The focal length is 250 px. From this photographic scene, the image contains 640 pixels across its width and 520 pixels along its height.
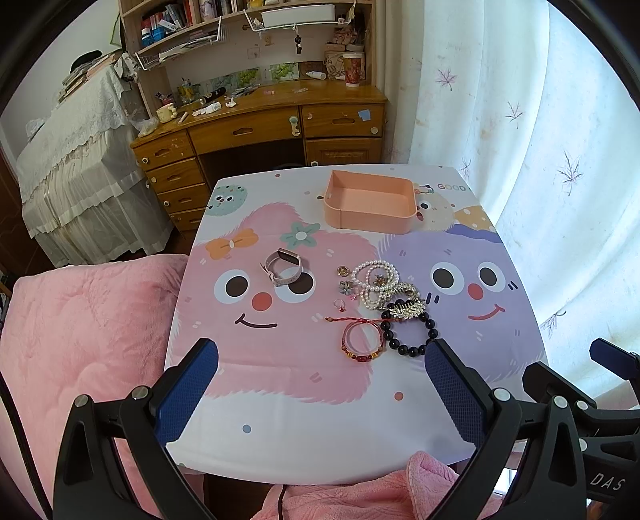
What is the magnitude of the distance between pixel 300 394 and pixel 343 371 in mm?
68

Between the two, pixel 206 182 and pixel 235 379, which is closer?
pixel 235 379

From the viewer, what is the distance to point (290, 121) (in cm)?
85.0

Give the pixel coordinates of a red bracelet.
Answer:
(362, 340)

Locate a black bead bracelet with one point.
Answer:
[407, 329]

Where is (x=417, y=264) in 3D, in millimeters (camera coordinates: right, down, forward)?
(173, -13, 411)

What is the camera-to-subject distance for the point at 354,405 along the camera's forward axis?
293 mm

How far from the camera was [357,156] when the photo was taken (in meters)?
1.00

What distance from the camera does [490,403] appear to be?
2.34 inches

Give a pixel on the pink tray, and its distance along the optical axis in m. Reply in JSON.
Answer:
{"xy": [368, 202], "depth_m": 0.503}

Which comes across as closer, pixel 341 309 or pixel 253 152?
pixel 341 309

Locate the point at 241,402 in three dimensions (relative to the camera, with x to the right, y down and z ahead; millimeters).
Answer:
(-109, 185, 301)

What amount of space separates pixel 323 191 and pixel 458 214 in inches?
12.26

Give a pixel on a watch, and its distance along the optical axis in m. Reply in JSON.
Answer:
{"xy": [282, 265], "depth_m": 0.429}

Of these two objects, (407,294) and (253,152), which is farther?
(253,152)

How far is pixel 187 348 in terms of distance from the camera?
34.9 centimetres

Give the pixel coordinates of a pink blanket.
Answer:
(80,340)

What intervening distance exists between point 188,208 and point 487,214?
1336 mm

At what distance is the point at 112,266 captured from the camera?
641mm

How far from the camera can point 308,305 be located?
38.2 cm

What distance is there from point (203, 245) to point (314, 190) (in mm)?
272

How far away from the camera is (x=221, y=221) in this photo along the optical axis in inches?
19.92
